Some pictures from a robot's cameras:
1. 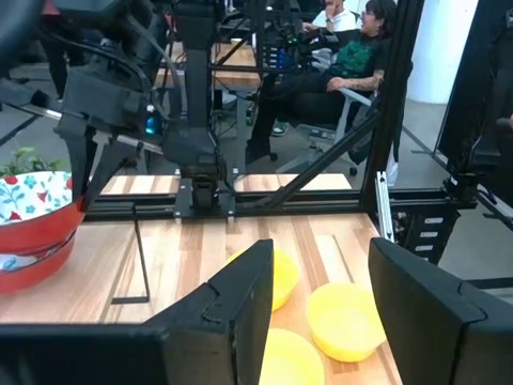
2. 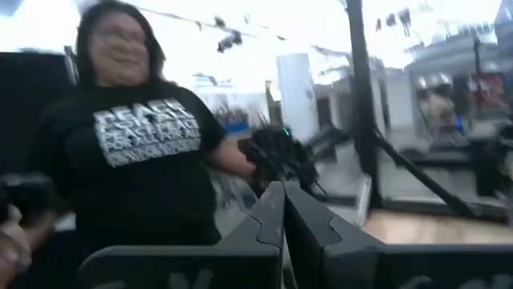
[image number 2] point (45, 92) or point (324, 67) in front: Point (45, 92).
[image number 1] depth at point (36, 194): 409 mm.
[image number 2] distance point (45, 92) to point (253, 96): 3435 mm.
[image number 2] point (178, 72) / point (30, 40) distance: 1808 mm.
